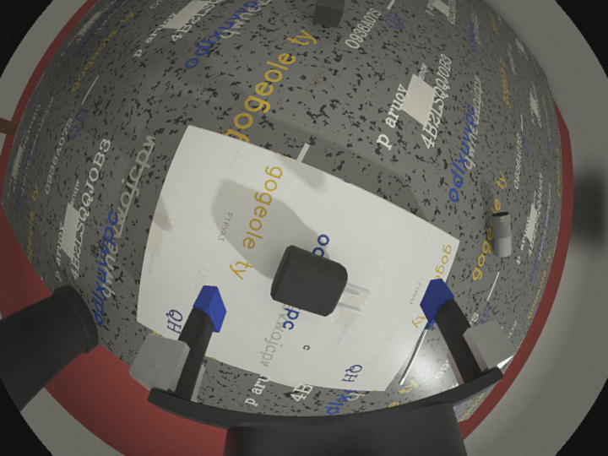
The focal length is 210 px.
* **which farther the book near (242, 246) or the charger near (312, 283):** the book
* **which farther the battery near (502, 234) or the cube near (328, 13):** the battery
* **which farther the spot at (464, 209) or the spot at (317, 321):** the spot at (464, 209)
